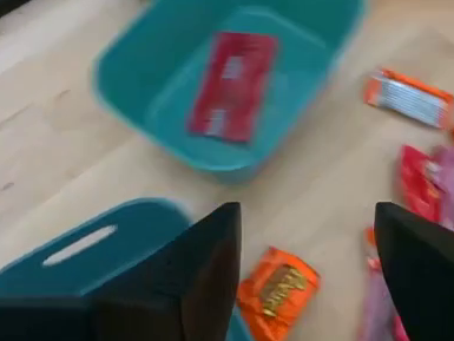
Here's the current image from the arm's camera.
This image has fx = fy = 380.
length (the lone orange candy at pixel column 409, row 98) (cm) ... 7.9
estimated width of the lone orange candy at pixel column 409, row 98 (cm) ... 3.4
the teal bowl at pixel column 93, row 250 or the lone orange candy at pixel column 409, row 98 farther away ... lone orange candy
the lone orange candy at pixel column 409, row 98–the teal bowl at pixel column 93, row 250 distance (cm) ... 28.6
